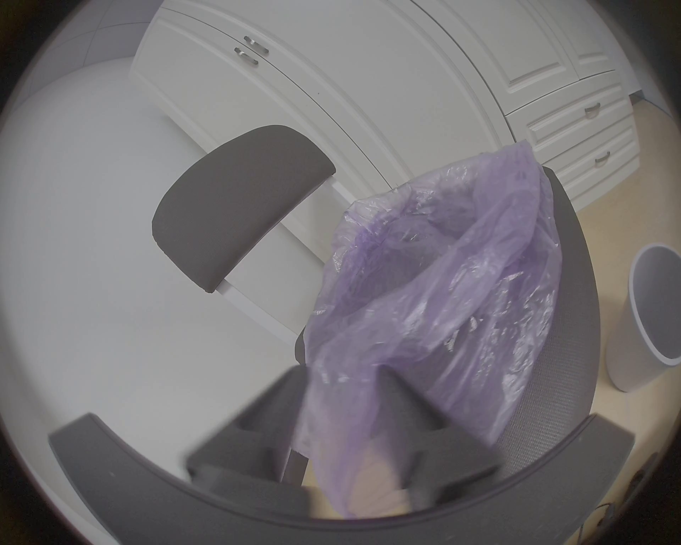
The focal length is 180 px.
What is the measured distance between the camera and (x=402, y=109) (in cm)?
36.1

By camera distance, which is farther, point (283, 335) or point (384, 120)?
point (384, 120)

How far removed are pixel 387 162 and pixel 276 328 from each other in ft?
1.670

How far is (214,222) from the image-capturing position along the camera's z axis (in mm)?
266

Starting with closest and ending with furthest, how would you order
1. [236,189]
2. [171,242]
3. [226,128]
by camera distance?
[171,242] → [236,189] → [226,128]

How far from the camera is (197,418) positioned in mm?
380

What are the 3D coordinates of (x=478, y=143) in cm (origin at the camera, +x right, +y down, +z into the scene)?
(37.9, -35.5, 36.0)

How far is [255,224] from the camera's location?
0.999ft

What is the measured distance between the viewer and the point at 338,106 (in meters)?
0.386

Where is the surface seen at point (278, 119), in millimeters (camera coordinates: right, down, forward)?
(-183, -459, 429)

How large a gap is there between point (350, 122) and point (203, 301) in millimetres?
737

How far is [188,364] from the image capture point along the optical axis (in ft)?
1.447

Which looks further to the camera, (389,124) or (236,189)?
(389,124)

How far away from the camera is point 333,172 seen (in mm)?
406

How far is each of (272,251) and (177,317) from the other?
1.556 feet

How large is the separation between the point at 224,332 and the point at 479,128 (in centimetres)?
101.3

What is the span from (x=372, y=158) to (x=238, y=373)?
0.814 m

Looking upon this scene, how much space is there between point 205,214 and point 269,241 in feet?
1.772

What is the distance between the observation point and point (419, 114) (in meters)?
0.358

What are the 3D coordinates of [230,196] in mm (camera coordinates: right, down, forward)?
(-195, -138, 282)

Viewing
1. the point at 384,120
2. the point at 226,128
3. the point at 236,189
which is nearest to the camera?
the point at 236,189

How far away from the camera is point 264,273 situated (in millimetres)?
794

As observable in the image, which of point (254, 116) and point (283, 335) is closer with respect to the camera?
point (283, 335)
